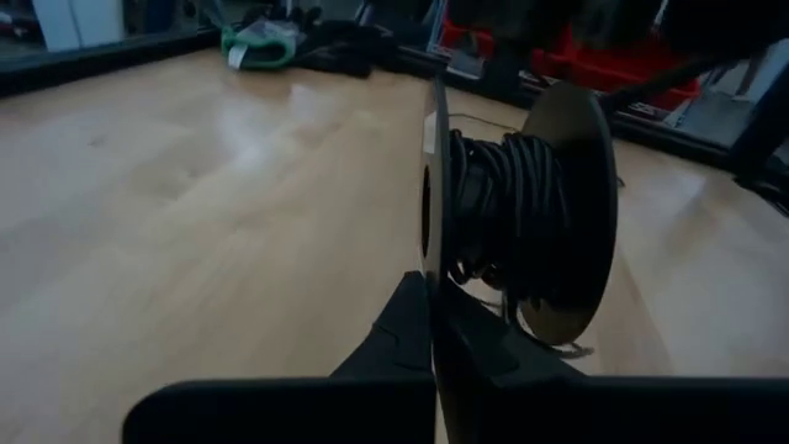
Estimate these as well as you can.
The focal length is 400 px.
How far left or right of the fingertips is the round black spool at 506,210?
Right by 0.018 m

